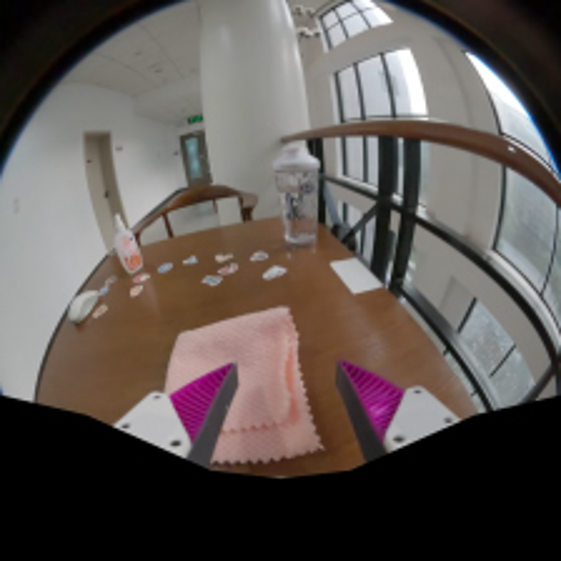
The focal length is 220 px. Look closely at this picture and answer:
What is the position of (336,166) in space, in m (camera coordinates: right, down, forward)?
(1.546, -3.138, 5.362)

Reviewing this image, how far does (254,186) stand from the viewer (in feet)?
4.95

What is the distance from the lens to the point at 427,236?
276.6 centimetres

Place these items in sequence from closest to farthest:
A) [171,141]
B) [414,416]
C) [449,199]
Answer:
1. [414,416]
2. [449,199]
3. [171,141]

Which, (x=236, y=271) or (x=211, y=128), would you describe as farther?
(x=211, y=128)

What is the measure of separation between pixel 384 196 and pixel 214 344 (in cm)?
53.6

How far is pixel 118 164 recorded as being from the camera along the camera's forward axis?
9.097 ft

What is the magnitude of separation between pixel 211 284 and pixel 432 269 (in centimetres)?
341.5

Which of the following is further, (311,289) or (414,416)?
(311,289)

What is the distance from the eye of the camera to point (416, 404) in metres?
0.07

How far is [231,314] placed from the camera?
12.58 inches

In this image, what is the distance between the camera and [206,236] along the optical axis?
0.59 m

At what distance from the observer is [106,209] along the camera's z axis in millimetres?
2727

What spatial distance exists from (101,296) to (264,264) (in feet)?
1.34

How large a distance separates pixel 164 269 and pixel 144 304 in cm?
12.8

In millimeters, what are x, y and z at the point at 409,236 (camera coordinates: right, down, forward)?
(315, -106, 464)

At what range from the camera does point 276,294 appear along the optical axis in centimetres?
35.0

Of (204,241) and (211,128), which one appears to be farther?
(211,128)

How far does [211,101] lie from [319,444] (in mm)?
1928

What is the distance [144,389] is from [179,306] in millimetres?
163

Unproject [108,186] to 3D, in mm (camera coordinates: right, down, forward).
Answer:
(-3051, -1654, 2663)

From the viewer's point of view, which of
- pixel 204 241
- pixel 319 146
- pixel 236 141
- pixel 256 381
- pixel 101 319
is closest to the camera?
pixel 256 381

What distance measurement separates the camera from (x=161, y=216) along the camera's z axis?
1095mm
